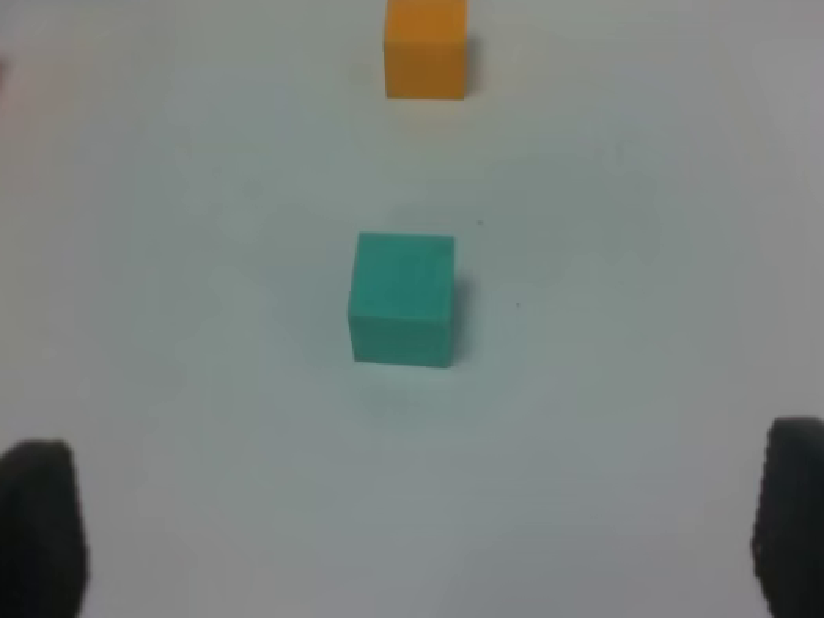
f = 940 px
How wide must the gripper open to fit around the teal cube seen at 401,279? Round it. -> 4cm, roughly.
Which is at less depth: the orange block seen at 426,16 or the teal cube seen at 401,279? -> The teal cube is closer to the camera.
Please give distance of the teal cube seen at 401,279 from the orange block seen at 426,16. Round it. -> Roughly 15cm in a straight line.
